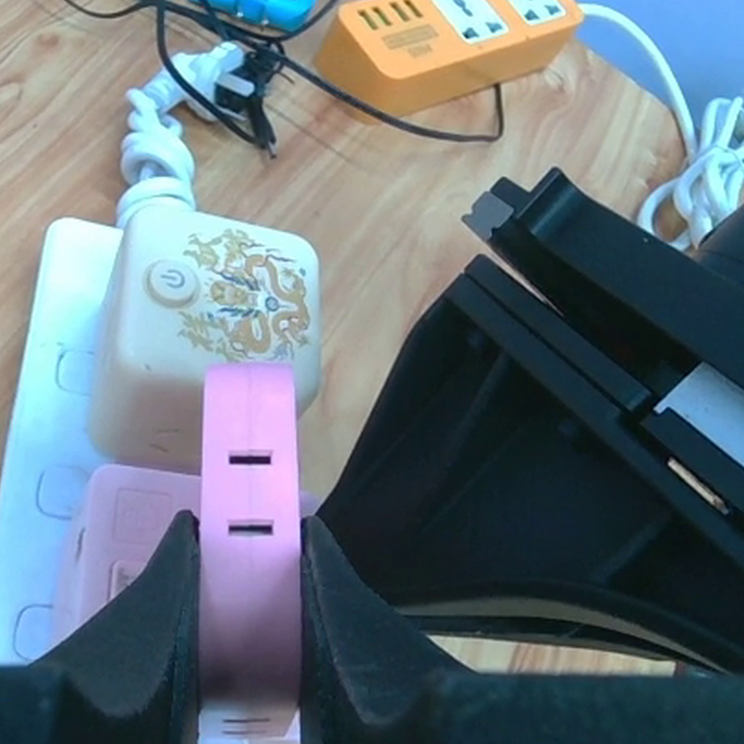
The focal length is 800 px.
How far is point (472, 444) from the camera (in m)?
0.146
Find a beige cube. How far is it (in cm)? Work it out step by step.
Position in the image: (212, 288)
Opposite edges: (100, 331), (318, 356)
Size in pixels = √((318 − 100)² + (356 − 331)²) = 219 px
Actual size ≈ 5.8 cm
Distance = focal length × actual size / size in pixels = 800 × 5.8 / 219 = 21.2 cm
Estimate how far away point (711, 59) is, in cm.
50.6
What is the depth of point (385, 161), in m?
0.389
